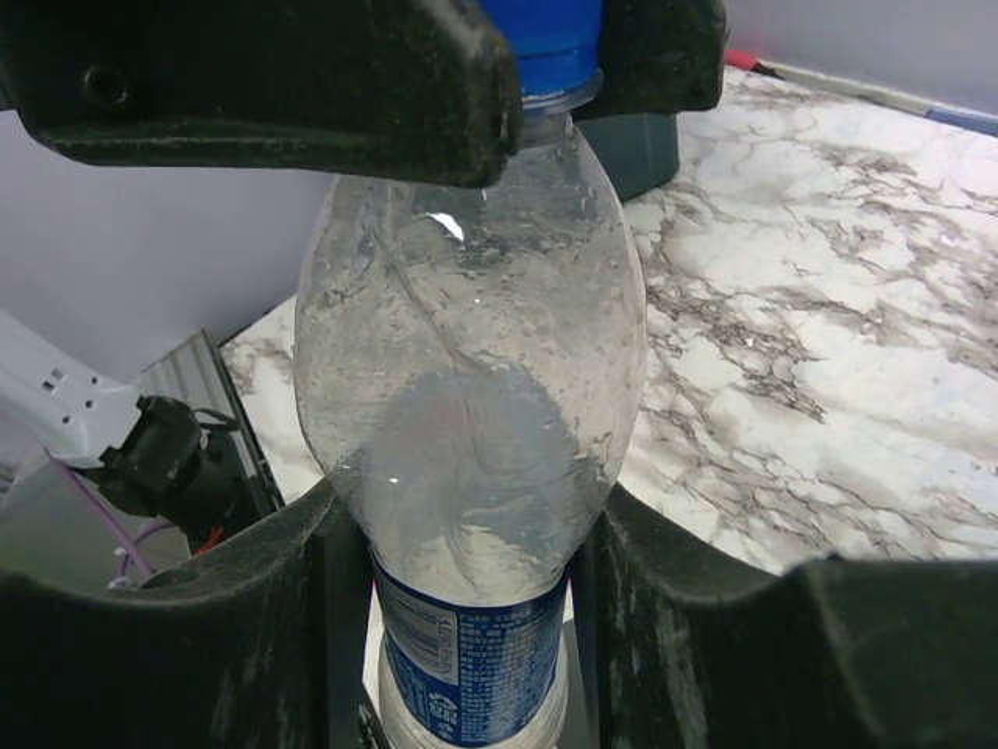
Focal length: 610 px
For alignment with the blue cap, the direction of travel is right.
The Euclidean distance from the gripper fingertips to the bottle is 3.0 inches.
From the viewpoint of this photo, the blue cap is 2.8 inches away.
